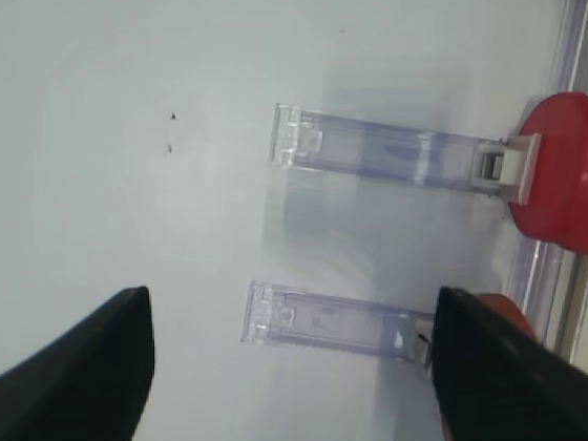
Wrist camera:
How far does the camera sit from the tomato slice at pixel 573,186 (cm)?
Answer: About 24.7cm.
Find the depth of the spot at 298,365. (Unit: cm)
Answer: About 34.0cm.
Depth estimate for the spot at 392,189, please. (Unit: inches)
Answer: About 12.7in.
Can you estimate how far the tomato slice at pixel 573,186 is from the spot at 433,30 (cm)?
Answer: About 12.5cm.
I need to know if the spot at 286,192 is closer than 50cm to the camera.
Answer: Yes.
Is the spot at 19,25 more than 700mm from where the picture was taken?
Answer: No.
